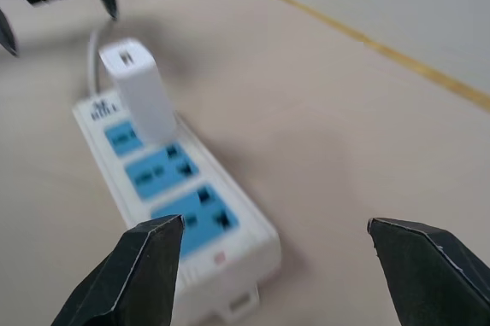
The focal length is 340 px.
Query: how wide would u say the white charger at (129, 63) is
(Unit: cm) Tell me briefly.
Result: The white charger at (129, 63) is roughly 2 cm across.
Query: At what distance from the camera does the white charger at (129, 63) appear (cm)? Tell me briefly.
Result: From the lens, the white charger at (129, 63) is about 17 cm away.
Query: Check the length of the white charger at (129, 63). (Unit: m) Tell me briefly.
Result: The estimate for the length of the white charger at (129, 63) is 0.06 m.
